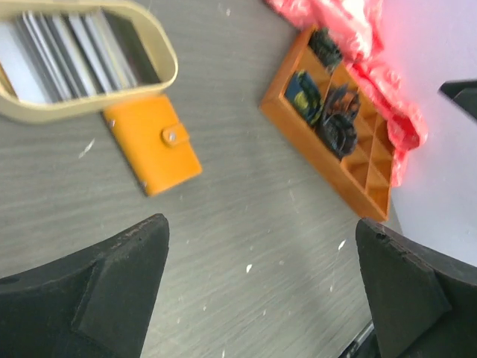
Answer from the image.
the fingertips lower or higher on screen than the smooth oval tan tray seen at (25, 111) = lower
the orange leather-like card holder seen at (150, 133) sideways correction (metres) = left: 0.125
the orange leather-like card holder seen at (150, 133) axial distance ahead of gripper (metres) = 0.187
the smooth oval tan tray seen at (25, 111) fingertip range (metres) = 0.248
